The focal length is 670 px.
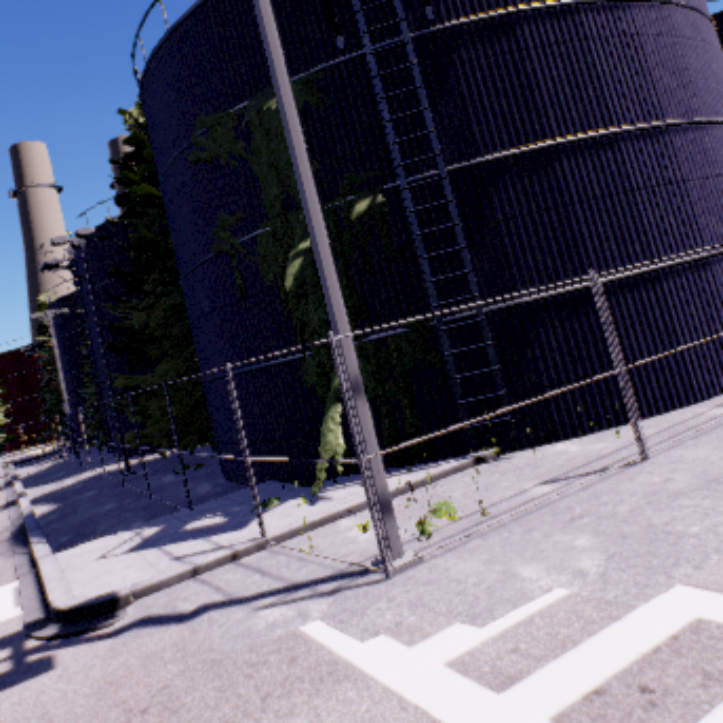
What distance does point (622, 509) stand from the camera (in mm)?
9296

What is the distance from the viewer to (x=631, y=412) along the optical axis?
36.7ft

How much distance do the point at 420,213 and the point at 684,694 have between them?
10501mm

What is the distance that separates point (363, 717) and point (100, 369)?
115ft

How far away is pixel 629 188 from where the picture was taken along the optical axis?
1425 cm

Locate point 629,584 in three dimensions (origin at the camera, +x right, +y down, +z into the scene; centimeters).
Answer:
(270, 218, 725)

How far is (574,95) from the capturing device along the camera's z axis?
46.1 feet

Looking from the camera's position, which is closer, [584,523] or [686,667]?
[686,667]

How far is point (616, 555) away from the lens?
312 inches

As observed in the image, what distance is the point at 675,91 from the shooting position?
1501cm

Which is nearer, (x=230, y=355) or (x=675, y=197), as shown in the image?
(x=675, y=197)

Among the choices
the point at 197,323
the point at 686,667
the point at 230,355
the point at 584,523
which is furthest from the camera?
the point at 197,323

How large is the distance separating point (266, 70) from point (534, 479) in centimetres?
1070

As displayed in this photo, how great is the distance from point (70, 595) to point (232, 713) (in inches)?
223

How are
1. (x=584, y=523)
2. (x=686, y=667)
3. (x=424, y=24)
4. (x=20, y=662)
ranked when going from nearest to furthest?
(x=686, y=667) < (x=584, y=523) < (x=20, y=662) < (x=424, y=24)

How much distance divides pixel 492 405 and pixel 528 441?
101 centimetres

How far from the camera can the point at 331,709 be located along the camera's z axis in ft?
21.5

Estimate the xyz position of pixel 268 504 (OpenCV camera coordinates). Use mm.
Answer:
(-1900, 2801, 14442)

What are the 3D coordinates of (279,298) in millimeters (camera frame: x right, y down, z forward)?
(-1951, -1592, 15947)

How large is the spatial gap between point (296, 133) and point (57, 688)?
749 centimetres

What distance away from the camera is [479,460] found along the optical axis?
14.0 metres

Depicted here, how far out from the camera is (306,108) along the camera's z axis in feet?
48.5

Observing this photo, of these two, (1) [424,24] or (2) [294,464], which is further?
(2) [294,464]
